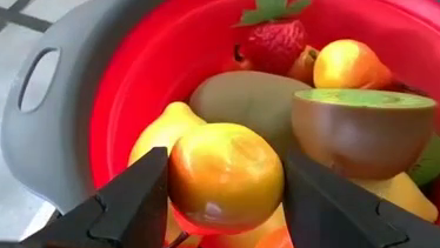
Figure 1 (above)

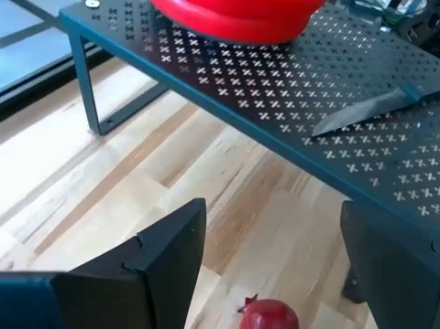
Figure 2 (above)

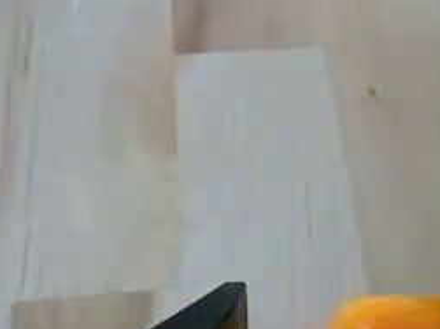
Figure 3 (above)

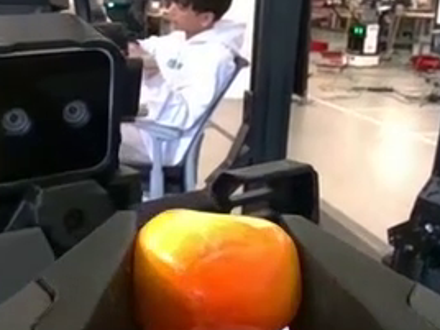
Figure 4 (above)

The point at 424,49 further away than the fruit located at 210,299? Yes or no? yes
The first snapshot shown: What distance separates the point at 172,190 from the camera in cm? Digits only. 10.0
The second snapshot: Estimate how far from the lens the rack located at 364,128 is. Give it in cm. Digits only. 19.9
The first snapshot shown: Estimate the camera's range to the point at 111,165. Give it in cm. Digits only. 15.1
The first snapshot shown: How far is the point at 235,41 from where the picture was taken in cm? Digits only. 19.6
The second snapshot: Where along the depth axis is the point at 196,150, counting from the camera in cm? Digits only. 33.8
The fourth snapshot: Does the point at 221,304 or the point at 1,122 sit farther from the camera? point at 1,122
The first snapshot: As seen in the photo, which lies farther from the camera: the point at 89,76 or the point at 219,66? point at 219,66
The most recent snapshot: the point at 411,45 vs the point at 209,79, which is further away point at 411,45
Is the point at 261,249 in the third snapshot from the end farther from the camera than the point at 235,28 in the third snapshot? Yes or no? yes
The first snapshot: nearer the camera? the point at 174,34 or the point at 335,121 point at 335,121
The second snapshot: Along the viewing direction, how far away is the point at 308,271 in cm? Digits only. 27.3
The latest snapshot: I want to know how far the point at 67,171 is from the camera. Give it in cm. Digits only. 17.7
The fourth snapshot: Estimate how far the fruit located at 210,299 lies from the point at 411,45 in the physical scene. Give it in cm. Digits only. 648.2
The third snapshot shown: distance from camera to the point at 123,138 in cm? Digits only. 15.8
